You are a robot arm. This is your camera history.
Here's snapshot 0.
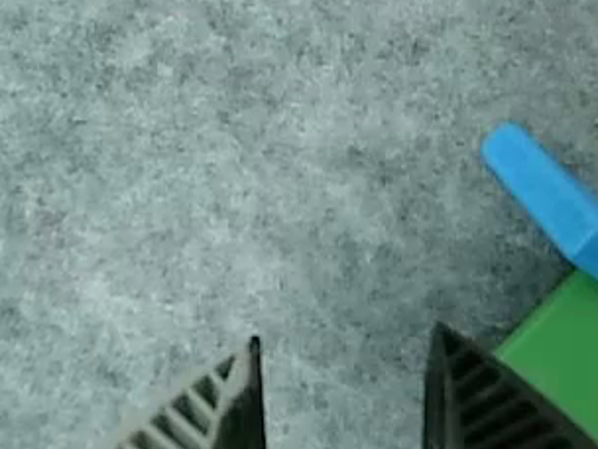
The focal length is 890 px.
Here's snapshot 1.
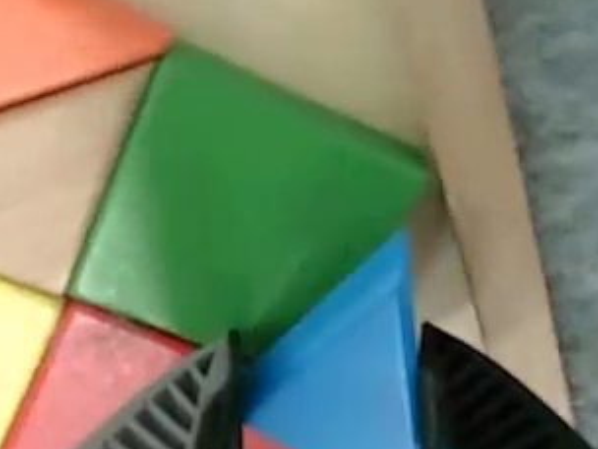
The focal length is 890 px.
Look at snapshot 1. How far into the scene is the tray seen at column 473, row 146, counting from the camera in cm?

11.5 cm

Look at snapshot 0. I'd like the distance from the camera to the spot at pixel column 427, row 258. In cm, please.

16.8 cm

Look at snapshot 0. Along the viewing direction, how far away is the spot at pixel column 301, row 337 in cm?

16.8 cm

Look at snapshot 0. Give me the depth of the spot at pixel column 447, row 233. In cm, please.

16.8 cm

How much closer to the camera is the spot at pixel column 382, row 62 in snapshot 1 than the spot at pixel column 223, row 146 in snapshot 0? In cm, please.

6.1 cm

